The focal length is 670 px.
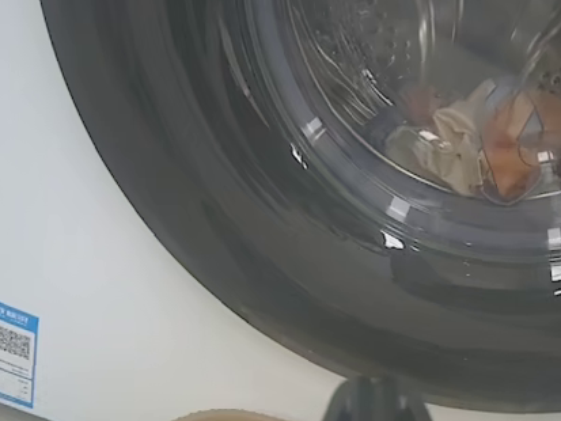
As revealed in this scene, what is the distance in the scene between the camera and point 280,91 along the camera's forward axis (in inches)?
15.83

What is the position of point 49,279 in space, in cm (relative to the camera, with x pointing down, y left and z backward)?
(4.9, 15.7, -48.9)

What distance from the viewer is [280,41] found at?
15.56 inches

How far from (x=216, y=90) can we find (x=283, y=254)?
0.097 metres

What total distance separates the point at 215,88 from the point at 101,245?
0.484ft

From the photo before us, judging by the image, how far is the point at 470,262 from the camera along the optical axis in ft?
1.314

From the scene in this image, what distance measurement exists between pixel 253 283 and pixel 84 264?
5.22 inches

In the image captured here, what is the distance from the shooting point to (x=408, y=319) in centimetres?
39.5

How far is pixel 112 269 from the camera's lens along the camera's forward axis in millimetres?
472

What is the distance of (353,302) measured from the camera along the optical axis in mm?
398

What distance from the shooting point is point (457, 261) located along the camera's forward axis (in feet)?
1.316

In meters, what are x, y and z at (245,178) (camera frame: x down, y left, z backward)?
(-0.017, 0.018, -0.389)

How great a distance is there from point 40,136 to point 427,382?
0.921 ft

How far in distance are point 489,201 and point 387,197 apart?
0.083m

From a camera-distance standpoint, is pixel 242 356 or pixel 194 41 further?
pixel 242 356

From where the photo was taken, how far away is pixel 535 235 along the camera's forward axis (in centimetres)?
40.6

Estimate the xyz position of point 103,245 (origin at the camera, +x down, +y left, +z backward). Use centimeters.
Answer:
(2.5, 11.4, -46.3)

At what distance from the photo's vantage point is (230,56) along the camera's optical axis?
1.249ft

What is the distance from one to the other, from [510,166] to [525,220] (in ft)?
0.154
